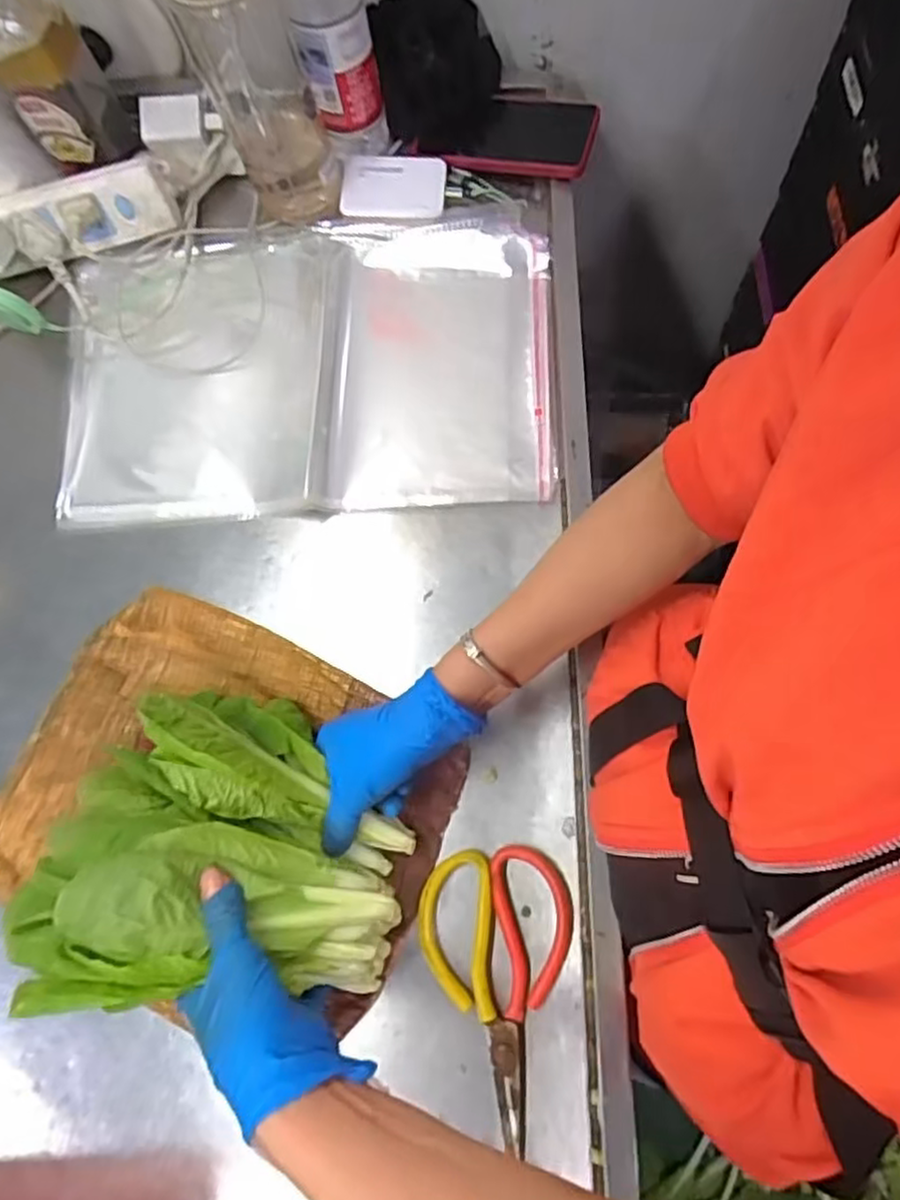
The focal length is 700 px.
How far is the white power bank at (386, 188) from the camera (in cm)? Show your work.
Edges: (341, 187), (445, 191)
Real span ≈ 9.4 cm
Span in pixels = √((445 − 341)² + (191 − 187)²) = 104 px
Depth = focal length × real span ÷ span in pixels = 700 × 9.4 ÷ 104 = 63.3 cm
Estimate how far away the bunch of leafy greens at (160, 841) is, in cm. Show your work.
Edges: (3, 913), (402, 911)
Real span ≈ 24.0 cm
Span in pixels = √((402 − 3)² + (913 − 911)²) = 399 px
Depth = focal length × real span ÷ span in pixels = 700 × 24.0 ÷ 399 = 42.1 cm
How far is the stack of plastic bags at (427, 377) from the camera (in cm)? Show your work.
Edges: (448, 217), (448, 508)
Real span ≈ 24.3 cm
Span in pixels = 508 − 217 = 291 px
Depth = focal length × real span ÷ span in pixels = 700 × 24.3 ÷ 291 = 58.5 cm
